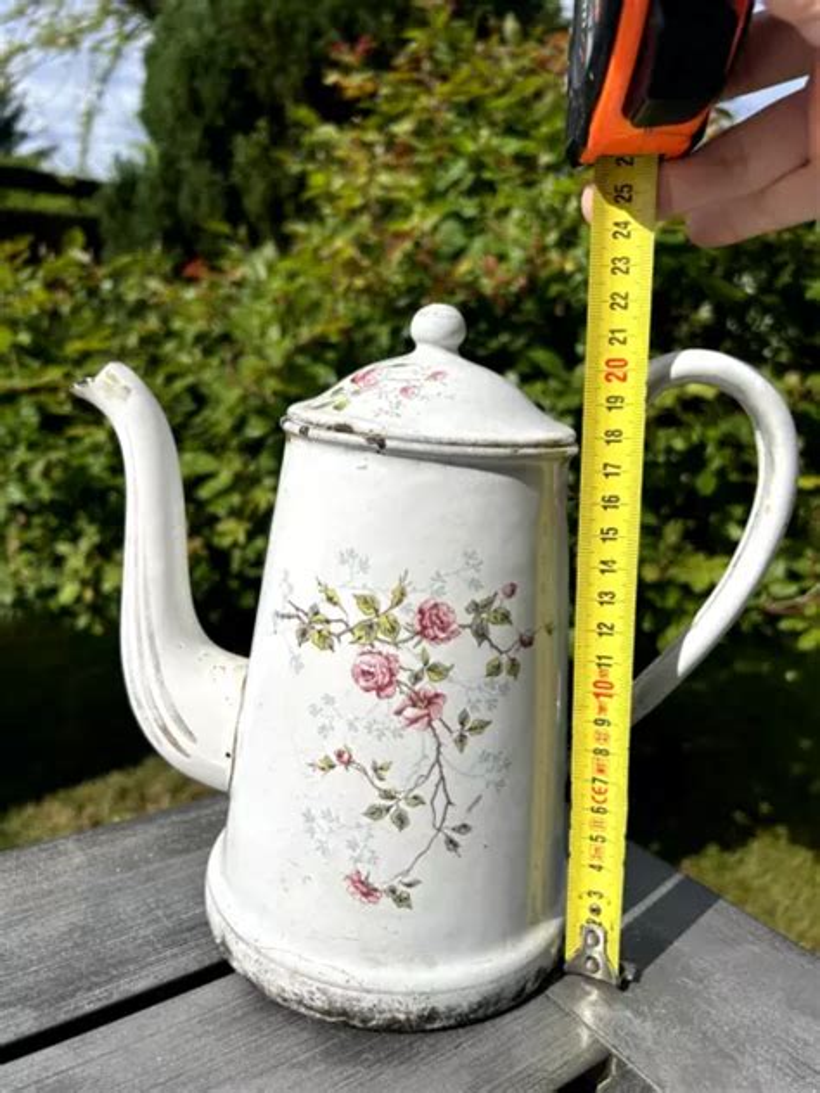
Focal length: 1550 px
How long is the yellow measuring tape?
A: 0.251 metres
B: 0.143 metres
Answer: A
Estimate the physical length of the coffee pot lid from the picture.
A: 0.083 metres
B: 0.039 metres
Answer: A
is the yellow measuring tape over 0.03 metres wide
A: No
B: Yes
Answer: A
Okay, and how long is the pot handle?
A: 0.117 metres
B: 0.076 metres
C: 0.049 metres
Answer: A
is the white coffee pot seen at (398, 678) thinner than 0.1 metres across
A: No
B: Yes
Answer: A
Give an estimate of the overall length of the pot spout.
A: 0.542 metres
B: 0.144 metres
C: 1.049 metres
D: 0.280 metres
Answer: B
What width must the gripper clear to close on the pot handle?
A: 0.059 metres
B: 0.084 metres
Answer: A
